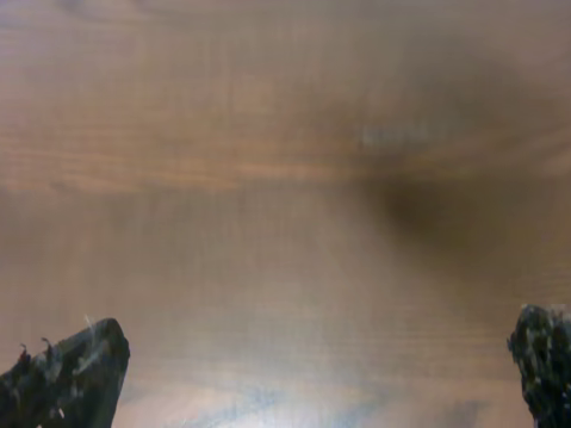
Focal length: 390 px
Input: What's the depth of the spot at (506,354) in this frame in inches? A rough figure will do. Just the number.
Output: 11
Input: Which is the closer of the two, the spot at (528,249) or the spot at (50,233)?
Output: spot at (528,249)
Input: So how far away from us is the spot at (348,90) in this picture in inches? A rough figure will do. Just the number.
Output: 15
Input: Estimate how far the spot at (50,233) lies from the spot at (506,354) in the physical scene. [inches] A rough figure will do. Just the number.
Output: 16
Input: I want to know how far the spot at (295,166) is from the camera. [inches] A rough figure will do. Just the number.
Output: 14
Input: What's the straight distance from the spot at (478,116) over to the spot at (295,166) in inches? A rough figure will do. Just the number.
Output: 7
